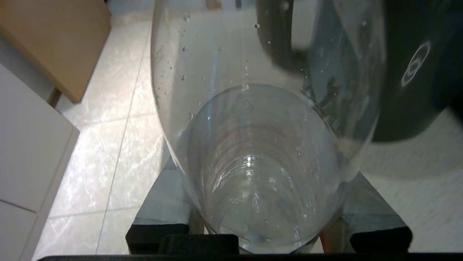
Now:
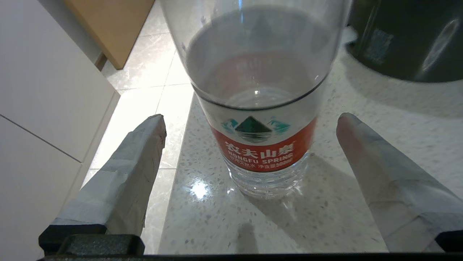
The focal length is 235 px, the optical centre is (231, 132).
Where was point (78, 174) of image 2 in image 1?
[35, 226]
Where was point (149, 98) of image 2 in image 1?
[112, 132]
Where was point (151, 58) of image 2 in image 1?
[111, 89]
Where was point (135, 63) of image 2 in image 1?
[94, 96]
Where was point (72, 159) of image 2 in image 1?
[26, 211]
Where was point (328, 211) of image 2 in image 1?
out of view
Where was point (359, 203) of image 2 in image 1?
out of view
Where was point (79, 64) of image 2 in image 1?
[29, 105]
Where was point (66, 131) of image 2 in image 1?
[17, 180]
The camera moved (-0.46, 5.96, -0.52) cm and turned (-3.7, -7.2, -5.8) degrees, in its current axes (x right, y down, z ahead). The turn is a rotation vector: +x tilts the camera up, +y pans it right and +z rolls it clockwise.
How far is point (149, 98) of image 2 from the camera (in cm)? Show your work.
In image 1: (112, 132)
Lens distortion: small
Corrected for the turn = (112, 132) rotated by (3.7, 7.2, 5.8) degrees = (148, 107)
Disparity in y = 107 - 98 = 9 px, too small to triangulate
Estimated depth ≈ 159.0 cm
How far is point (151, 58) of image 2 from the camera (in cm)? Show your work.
In image 1: (111, 89)
Lens distortion: small
Corrected for the turn = (111, 89) rotated by (3.7, 7.2, 5.8) degrees = (150, 66)
Disparity in y = 66 - 58 = 8 px, too small to triangulate
Estimated depth ≈ 186.2 cm
